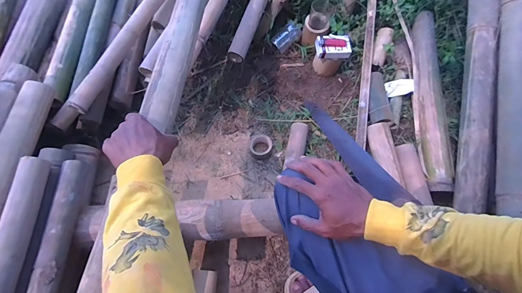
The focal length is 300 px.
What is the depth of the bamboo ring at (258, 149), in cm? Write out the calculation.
Edge pixels: (261, 134), (261, 159)
Physical span ~ 7.3 cm
Span in the image = 159 - 134 = 25 px
Distance = focal length * physical span / span in the image = 300 * 7.3 / 25 = 87.6 cm
